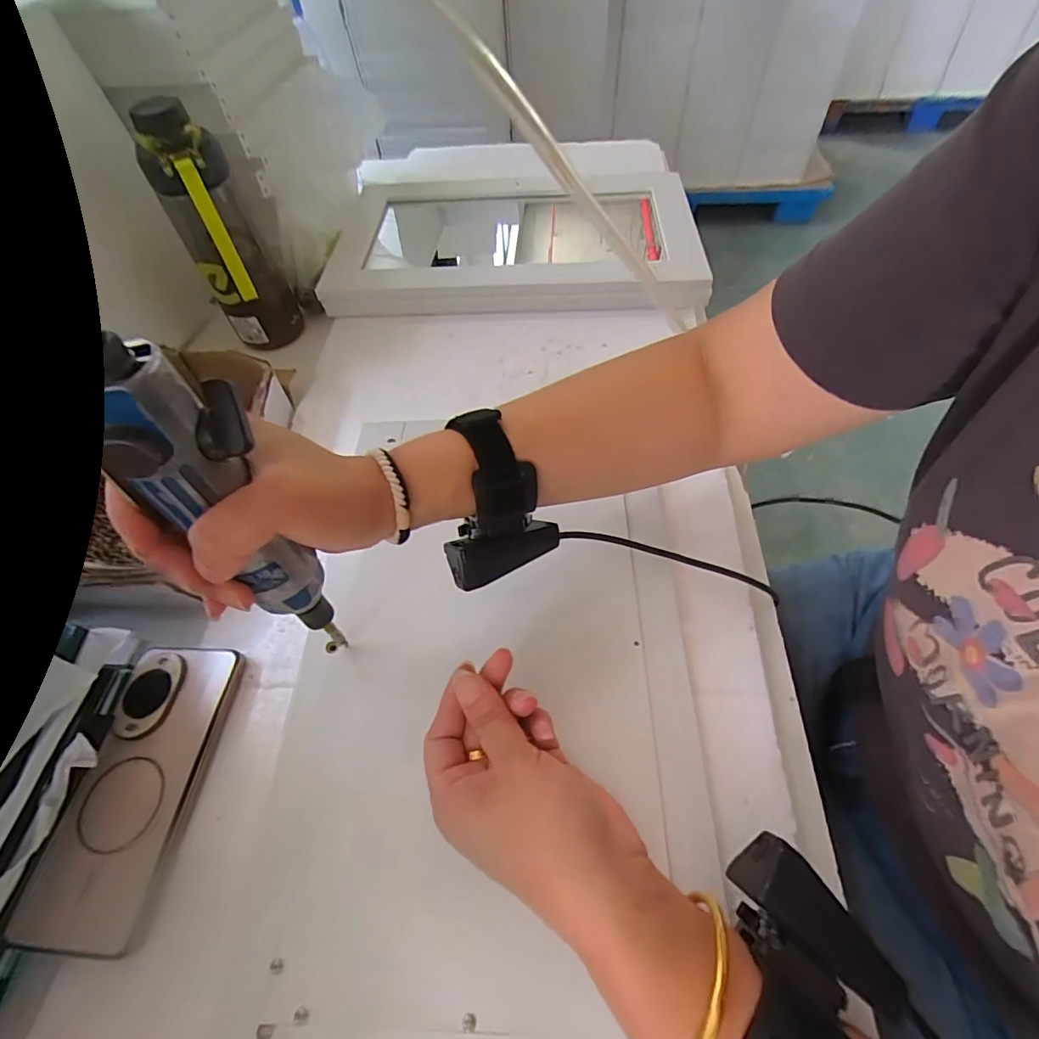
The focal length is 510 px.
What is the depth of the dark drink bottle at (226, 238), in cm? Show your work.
Edges: (149, 97), (287, 345)
Real size parallel to the image plane ~ 28.1 cm
Size in the image = sqrt((287 - 149)**2 + (345 - 97)**2) = 284 px
Distance = focal length * real size / size in the image = 510 * 28.1 / 284 = 50.5 cm
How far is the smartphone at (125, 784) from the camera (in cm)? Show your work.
Edges: (194, 649), (63, 955)
Real size parallel to the image plane ~ 20.2 cm
Size in the image = sqrt((194 - 63)**2 + (955 - 649)**2) = 333 px
Distance = focal length * real size / size in the image = 510 * 20.2 / 333 = 30.9 cm
